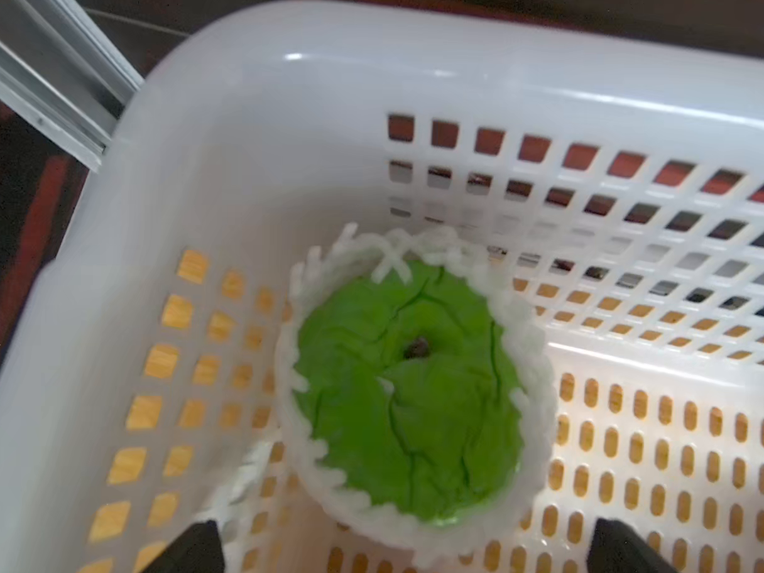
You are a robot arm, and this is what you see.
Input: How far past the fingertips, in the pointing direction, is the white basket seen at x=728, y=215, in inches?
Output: 1.4 in more.
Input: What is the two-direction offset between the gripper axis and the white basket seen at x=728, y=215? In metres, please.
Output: Go 0.078 m to the right and 0.061 m up.
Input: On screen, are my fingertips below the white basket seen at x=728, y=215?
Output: Yes.
